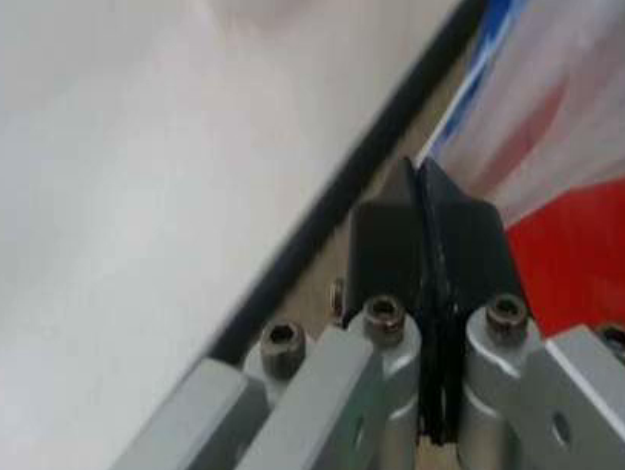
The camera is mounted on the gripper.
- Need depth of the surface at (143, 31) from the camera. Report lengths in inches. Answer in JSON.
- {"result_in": 11.3}
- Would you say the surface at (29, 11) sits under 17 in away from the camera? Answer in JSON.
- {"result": true}
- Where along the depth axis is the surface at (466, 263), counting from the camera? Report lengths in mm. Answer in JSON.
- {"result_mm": 103}
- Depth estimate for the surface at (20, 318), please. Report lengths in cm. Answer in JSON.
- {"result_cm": 34.1}
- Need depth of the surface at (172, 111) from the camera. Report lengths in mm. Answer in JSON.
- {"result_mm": 331}
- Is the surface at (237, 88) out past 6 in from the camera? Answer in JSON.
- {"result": true}
